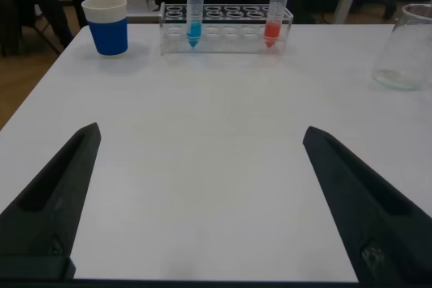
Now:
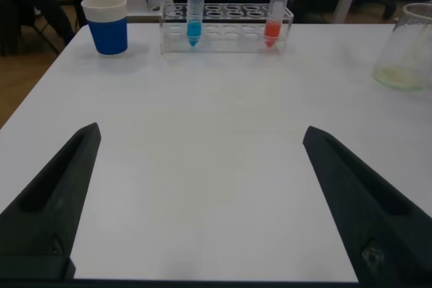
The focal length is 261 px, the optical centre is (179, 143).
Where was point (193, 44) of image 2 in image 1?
[193, 45]
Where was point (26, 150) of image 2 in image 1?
[26, 150]
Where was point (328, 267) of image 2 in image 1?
[327, 267]
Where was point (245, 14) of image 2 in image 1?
[245, 15]
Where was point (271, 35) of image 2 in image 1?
[270, 36]
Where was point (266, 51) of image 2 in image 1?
[266, 51]
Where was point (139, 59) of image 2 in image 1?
[140, 59]
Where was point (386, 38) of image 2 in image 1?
[386, 38]
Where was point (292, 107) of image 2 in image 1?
[291, 108]
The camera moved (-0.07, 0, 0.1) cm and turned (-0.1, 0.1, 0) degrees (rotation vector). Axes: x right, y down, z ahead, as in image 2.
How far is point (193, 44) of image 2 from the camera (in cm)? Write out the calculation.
Match in image 1: (193, 45)
Lens distortion: small
Corrected for the turn = (193, 45) rotated by (0.1, -0.1, 0) degrees = (193, 44)
Shift in x = 193 - 193 = 0 px, too small to triangulate
Depth by eye ≈ 49.3 cm
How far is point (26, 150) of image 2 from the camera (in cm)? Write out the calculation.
Match in image 1: (26, 150)
Lens distortion: small
Corrected for the turn = (26, 150) rotated by (0.1, -0.1, 0) degrees = (25, 150)
Shift in x = 25 - 26 = -1 px, too small to triangulate
Depth by eye ≈ 31.2 cm
